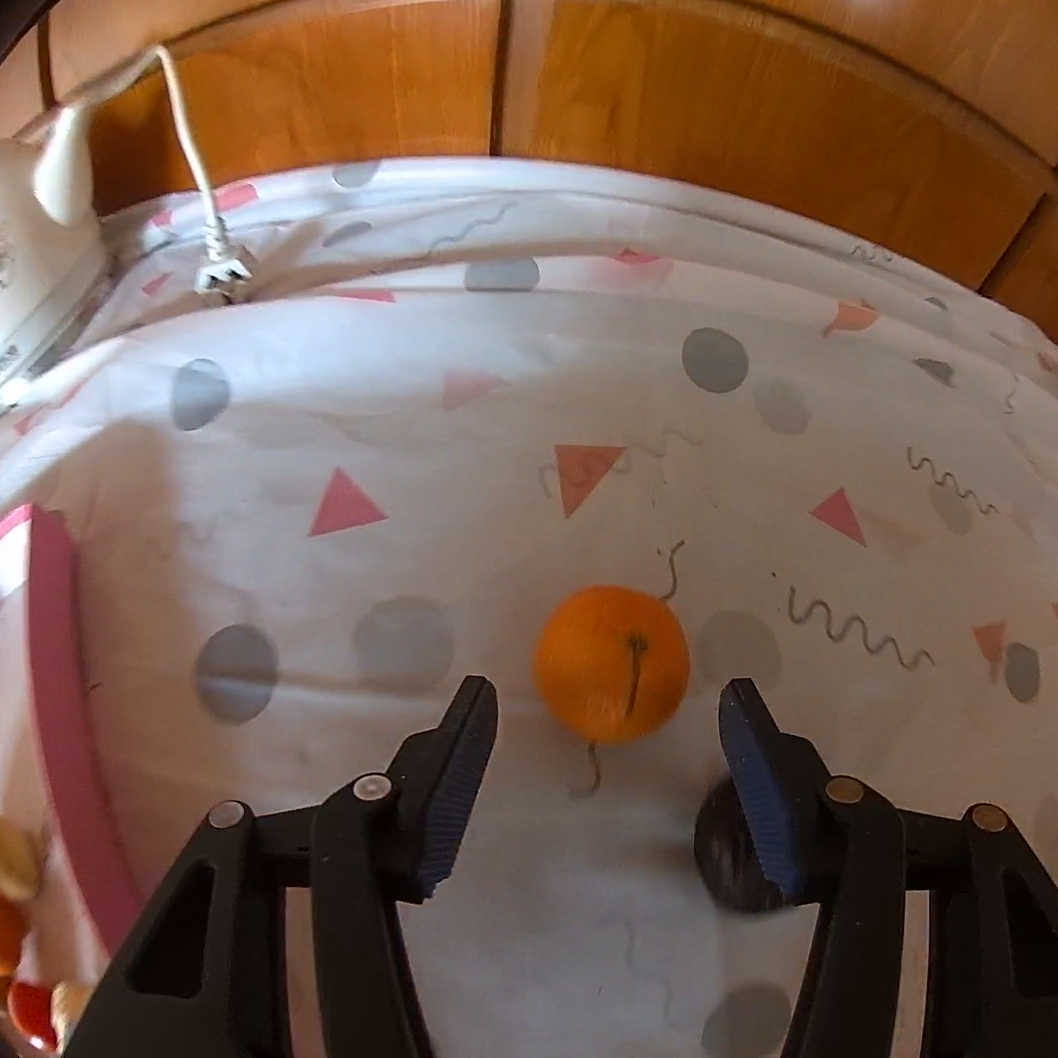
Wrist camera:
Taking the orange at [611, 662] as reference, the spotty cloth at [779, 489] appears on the right side in the photo.
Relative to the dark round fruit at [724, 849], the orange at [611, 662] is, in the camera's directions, 0.03 metres left, 0.05 metres up and 0.01 metres forward.
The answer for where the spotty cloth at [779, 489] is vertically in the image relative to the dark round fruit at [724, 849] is up.
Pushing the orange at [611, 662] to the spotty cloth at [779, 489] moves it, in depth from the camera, farther
